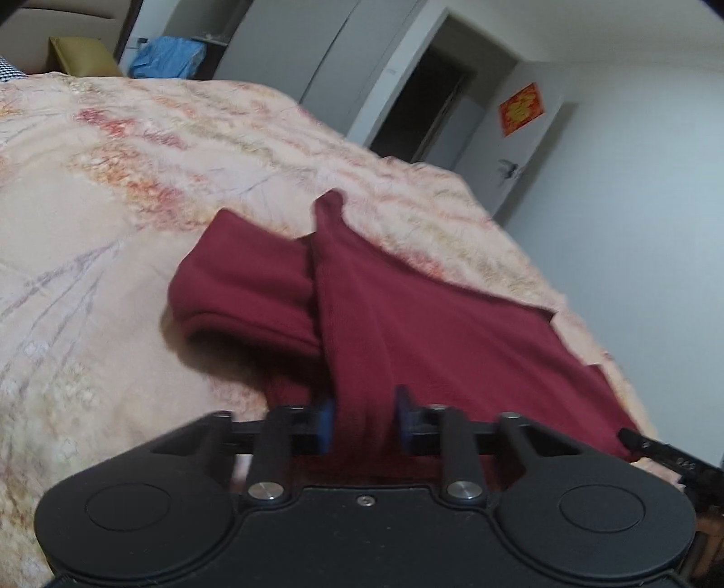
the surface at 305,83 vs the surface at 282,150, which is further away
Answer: I think the surface at 305,83.
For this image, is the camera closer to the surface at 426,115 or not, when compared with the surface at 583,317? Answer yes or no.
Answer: no
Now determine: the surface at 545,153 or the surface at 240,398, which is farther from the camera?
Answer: The surface at 545,153 lies farther out.
